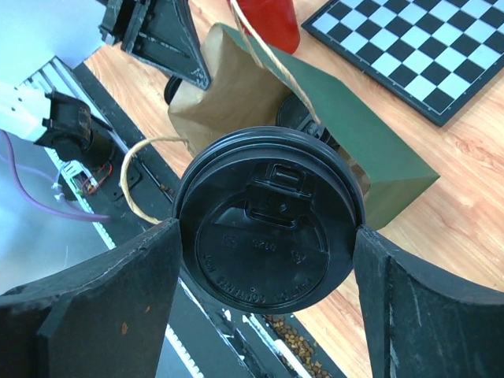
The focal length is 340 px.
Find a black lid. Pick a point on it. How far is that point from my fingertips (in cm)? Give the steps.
Where the fingertips would meet: at (267, 228), depth ≈ 14.9 cm
Black lid: at (268, 212), depth ≈ 13.7 cm
Forward = object depth - fingertip depth = 13.7 - 14.9 = -1.2 cm
Right of the fingertips ≈ 0.1 cm
Down from the fingertips ≈ -0.8 cm
Straight-line distance = √(forward² + right² + down²) = √((-1.2)² + 0.1² + (-0.8)²) = 1.4 cm
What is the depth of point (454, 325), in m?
0.06
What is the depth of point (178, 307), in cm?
51.6
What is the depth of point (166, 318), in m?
0.13
